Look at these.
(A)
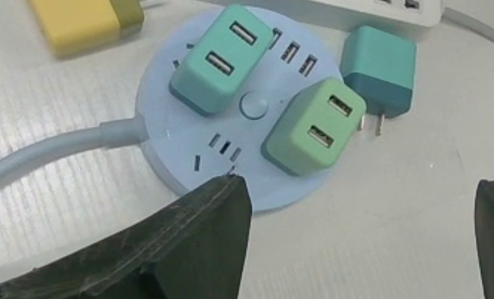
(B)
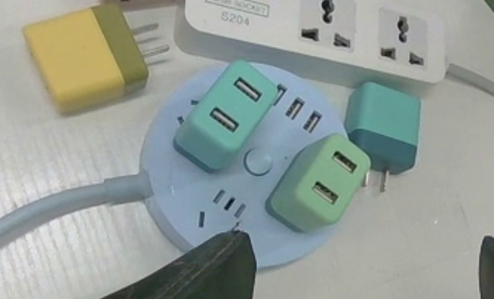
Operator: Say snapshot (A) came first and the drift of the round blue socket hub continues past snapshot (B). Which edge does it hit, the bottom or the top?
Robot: the bottom
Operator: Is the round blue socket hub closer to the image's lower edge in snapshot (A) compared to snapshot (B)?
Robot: no
